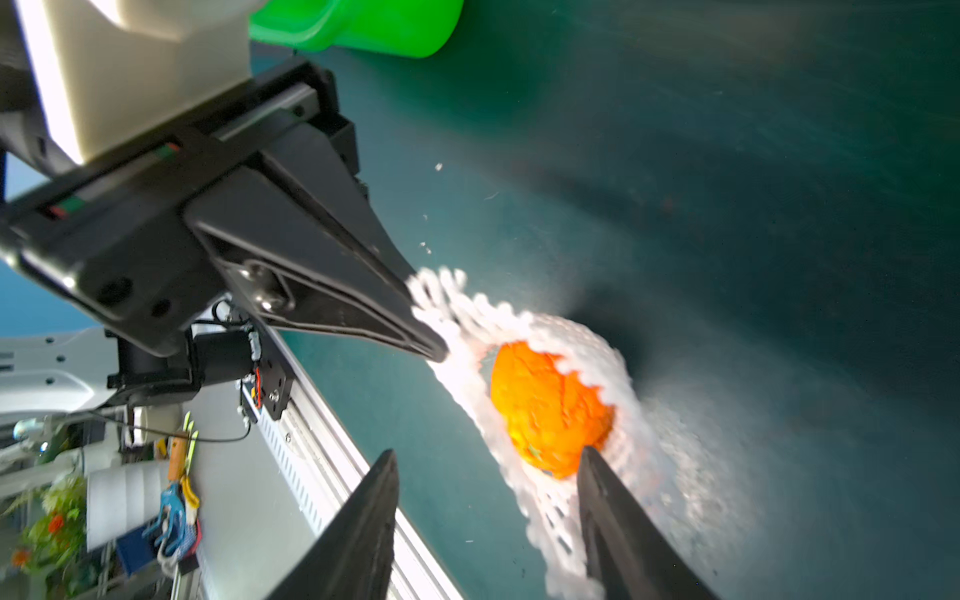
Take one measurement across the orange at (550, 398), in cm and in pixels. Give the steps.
Physical span ≈ 3.7 cm
Endpoints: (513, 444), (573, 372)
Apparent span = sqrt((573 - 513)^2 + (444 - 372)^2) = 94 px
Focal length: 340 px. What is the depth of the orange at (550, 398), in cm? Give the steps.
Depth = focal length * physical span / apparent span = 340 * 3.7 / 94 = 13.4 cm
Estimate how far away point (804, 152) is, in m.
0.14
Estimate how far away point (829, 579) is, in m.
0.14
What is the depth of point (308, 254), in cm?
9.7
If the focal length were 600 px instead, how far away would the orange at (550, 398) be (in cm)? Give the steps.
Depth = focal length * physical span / apparent span = 600 * 3.7 / 94 = 23.6 cm
